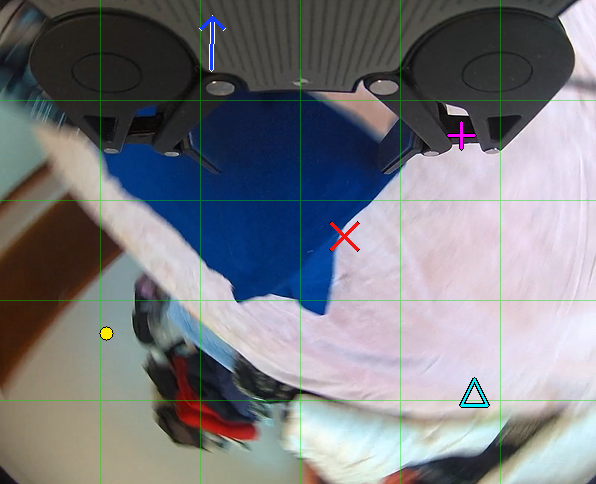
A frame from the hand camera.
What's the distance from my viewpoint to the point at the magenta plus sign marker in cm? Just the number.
8.4
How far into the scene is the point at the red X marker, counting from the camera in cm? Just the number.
21.9
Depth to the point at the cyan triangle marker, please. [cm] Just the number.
26.5
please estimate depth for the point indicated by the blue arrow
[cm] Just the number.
3.8
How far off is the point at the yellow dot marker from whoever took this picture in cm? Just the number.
169.2
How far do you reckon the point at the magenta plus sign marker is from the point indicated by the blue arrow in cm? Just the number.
8.7
